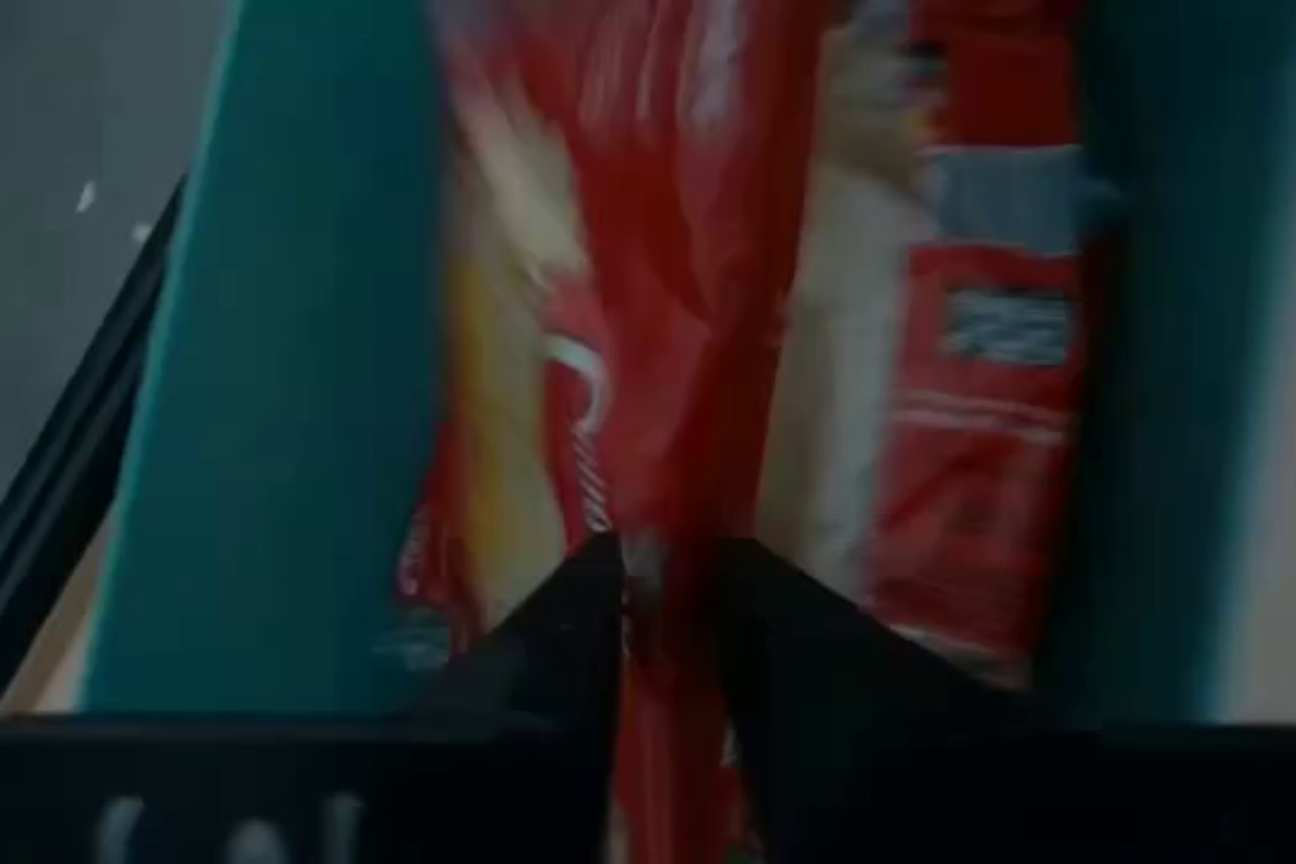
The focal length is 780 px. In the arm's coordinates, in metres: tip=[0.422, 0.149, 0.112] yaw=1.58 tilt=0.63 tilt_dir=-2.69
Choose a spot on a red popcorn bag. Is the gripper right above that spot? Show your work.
Red popcorn bag: at (639, 519)
Going straight down, the gripper lands at: (679, 576)
Gap right in the image ≈ -0.002 m
Gap up in the image ≈ 0.007 m
Image right, in the arm's axes = (cos(yaw), sin(yaw)) = (cos(1.58), sin(1.58)) = (-0.009, 1.000)
Image up, in the arm's axes = (-sin(yaw), cos(yaw)) = (-1.000, -0.009)
Move = gap right * image right + gap up * image up = -0.002 * (-0.009, 1.000) + 0.007 * (-1.000, -0.009) = (-0.007, -0.002) m
New position = tip + move = (0.422, 0.149) + (-0.007, -0.002) = (0.415, 0.147) m
Distance to move = sqrt((-0.007)^2 + (-0.002)^2) = 0.007 m
Lined up (within 0.02 m)? 0.007 < 0.02, so yes
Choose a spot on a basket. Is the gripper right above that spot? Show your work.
Basket: at (279, 361)
Going straight down, the gripper lands at: (679, 576)
Gap right in the image ≈ -0.087 m
Gap up in the image ≈ 0.046 m
Image right, in the arm's axes = (cos(yaw), sin(yaw)) = (cos(1.58), sin(1.58)) = (-0.009, 1.000)
Image up, in the arm's axes = (-sin(yaw), cos(yaw)) = (-1.000, -0.009)
Move = gap right * image right + gap up * image up = -0.087 * (-0.009, 1.000) + 0.046 * (-1.000, -0.009) = (-0.045, -0.087) m
New position = tip + move = (0.422, 0.149) + (-0.045, -0.087) = (0.377, 0.062) m
Distance to move = sqrt((-0.045)^2 + (-0.087)^2) = 0.098 m
Lined up (within 0.02 m)? 0.098 >= 0.02, so no
